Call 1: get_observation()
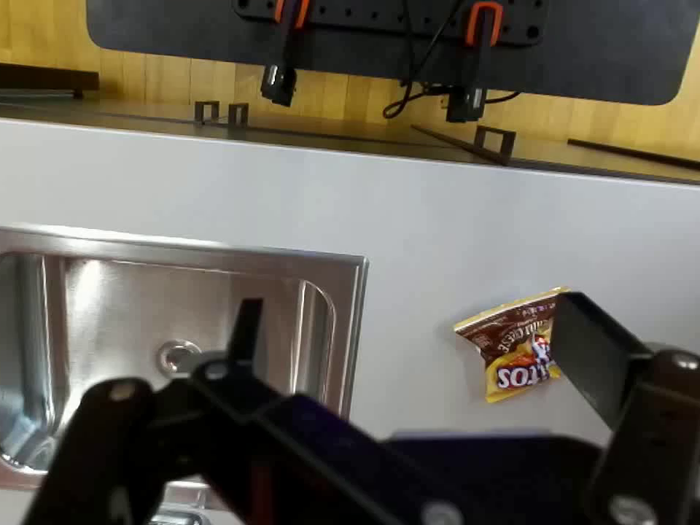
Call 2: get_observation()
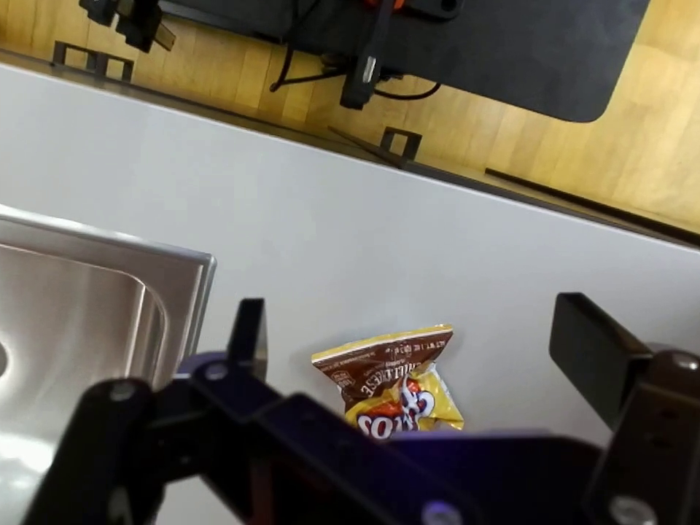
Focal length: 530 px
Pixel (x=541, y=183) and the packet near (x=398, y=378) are 41 inches apart.
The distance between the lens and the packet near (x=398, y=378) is 18 inches.
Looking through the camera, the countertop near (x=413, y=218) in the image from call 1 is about 23 inches away.
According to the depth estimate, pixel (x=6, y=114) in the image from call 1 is 23 inches from the camera.
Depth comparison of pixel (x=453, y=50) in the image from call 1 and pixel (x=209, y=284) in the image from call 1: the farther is pixel (x=209, y=284) in the image from call 1.
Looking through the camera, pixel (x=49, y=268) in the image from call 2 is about 21 inches away.
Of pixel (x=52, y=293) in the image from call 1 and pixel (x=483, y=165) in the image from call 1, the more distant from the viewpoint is pixel (x=52, y=293) in the image from call 1.
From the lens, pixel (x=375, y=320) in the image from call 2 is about 19 inches away.
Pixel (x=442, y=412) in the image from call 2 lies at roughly 20 inches from the camera.
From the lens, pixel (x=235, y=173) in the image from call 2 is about 17 inches away.
